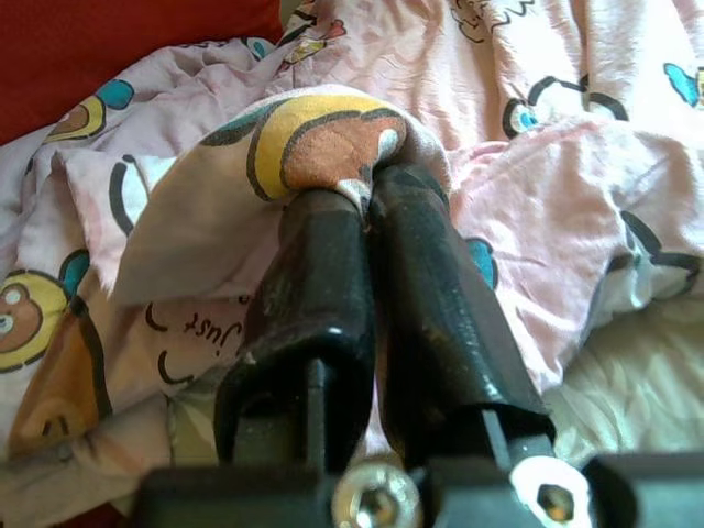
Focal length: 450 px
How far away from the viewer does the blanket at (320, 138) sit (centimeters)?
About 7.4 cm.
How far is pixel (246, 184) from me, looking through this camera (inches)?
About 3.3 in.
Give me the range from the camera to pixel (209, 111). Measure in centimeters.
About 47.6 cm.
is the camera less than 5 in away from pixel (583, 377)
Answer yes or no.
No.
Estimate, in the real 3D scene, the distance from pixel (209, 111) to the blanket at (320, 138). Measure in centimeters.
About 45.0 cm.
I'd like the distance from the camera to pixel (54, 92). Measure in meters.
About 0.432 m.
